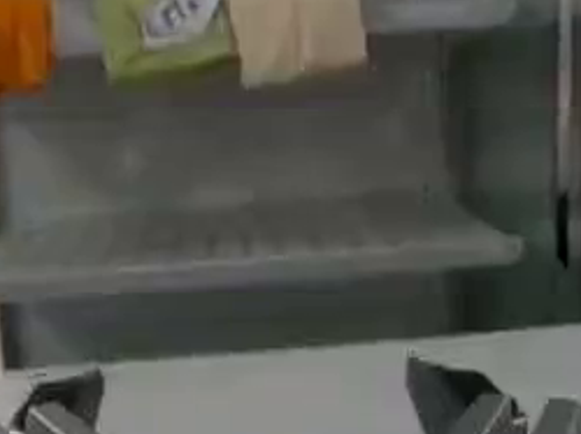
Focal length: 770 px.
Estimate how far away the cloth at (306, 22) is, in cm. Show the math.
Actual size ≈ 18.3 cm
Edge pixels: (236, 32), (360, 16)
Size in pixels = √((360 − 236)² + (32 − 16)²) = 125 px
Distance from the camera = focal length × actual size ÷ size in pixels = 770 × 18.3 ÷ 125 = 112.7 cm
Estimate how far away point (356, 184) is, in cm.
154.3
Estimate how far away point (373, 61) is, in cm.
149.6
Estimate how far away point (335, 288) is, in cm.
153.4
